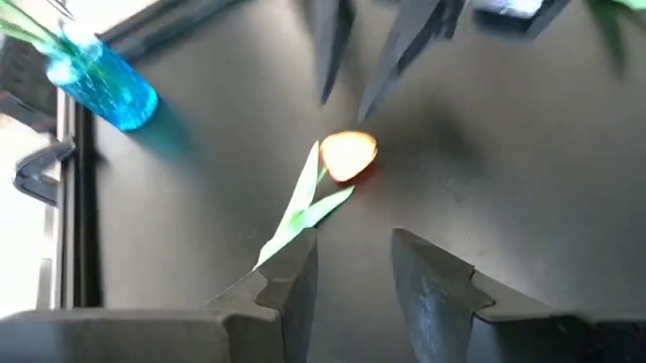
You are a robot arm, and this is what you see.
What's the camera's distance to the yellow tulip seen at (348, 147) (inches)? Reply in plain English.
The camera is separated from the yellow tulip seen at (348, 147) by 9.8in.
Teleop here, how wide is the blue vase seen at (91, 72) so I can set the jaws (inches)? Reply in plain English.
The real-world width of the blue vase seen at (91, 72) is close to 2.3in.
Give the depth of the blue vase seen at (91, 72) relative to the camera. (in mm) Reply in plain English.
The distance between the lens and the blue vase seen at (91, 72) is 306mm.
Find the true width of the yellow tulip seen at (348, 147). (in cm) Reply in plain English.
The true width of the yellow tulip seen at (348, 147) is 4.3cm.
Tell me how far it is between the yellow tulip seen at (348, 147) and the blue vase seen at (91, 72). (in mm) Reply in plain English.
Taking depth into account, the yellow tulip seen at (348, 147) and the blue vase seen at (91, 72) are 258mm apart.
